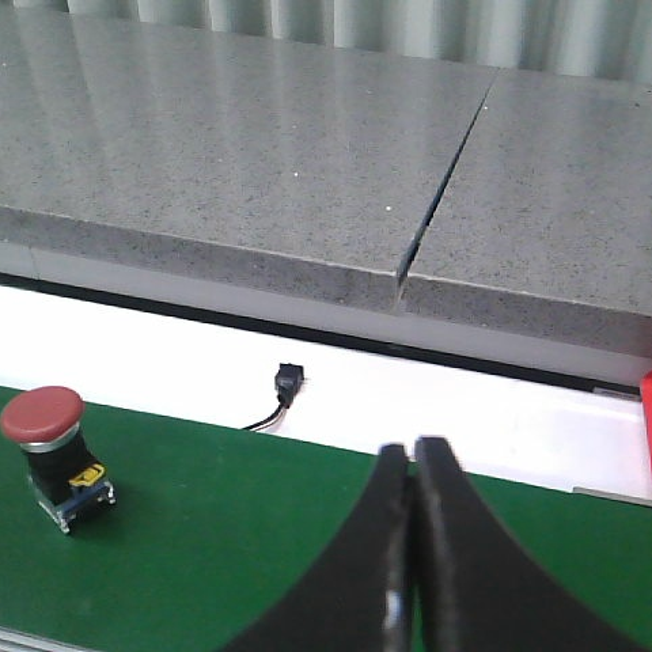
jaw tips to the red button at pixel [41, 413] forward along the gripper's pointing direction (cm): 19.3
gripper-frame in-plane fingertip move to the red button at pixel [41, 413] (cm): 18.4 to the left / 9.3 down
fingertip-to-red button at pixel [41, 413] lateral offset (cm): 18.4 to the left
